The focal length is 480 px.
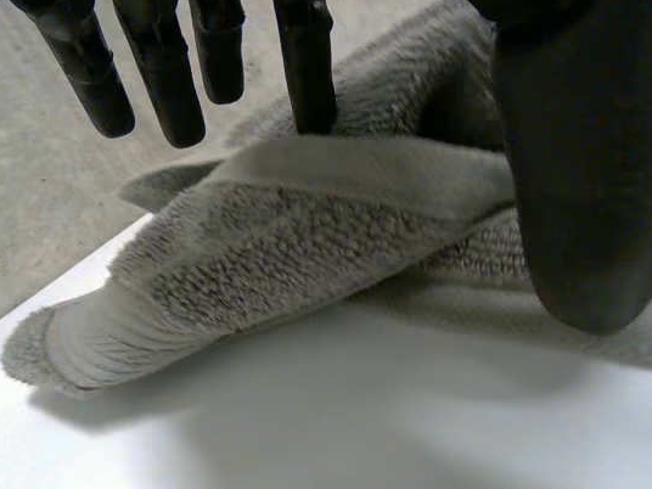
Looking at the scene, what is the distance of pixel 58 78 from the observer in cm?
47.5

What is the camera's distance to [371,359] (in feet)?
0.748

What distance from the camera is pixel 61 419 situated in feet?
0.873

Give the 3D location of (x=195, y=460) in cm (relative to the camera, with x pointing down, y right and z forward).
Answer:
(9.7, -5.9, 21.2)

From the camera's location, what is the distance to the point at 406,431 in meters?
0.191

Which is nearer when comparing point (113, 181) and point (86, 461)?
point (86, 461)

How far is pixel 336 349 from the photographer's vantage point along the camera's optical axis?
0.241 metres

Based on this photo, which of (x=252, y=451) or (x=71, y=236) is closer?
(x=252, y=451)

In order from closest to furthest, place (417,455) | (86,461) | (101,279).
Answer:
(417,455)
(86,461)
(101,279)

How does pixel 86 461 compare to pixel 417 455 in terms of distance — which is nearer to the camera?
pixel 417 455

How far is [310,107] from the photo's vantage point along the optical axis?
0.482ft

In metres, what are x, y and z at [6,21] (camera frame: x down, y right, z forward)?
(-0.216, -0.308, 0.444)

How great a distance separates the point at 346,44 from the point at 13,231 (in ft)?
1.675

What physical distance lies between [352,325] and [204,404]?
85 millimetres

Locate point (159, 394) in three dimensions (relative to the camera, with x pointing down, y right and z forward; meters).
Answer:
(0.082, -0.090, 0.256)

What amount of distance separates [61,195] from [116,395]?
0.296 m

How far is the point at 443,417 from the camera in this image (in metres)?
0.190

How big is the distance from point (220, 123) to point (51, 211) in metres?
0.221

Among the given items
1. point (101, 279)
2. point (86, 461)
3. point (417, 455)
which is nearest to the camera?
point (417, 455)

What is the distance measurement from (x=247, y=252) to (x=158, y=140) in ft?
1.418

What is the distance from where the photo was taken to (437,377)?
0.678 feet

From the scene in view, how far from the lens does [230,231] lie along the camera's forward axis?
0.160m

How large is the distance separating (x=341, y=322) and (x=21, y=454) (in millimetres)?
188
